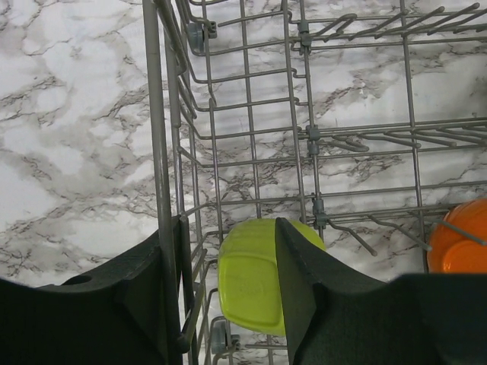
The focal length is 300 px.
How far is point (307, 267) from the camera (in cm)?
8.4
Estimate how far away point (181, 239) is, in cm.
12.6
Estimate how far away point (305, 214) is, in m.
0.342
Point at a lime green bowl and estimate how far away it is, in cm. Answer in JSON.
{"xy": [249, 292], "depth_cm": 23.6}
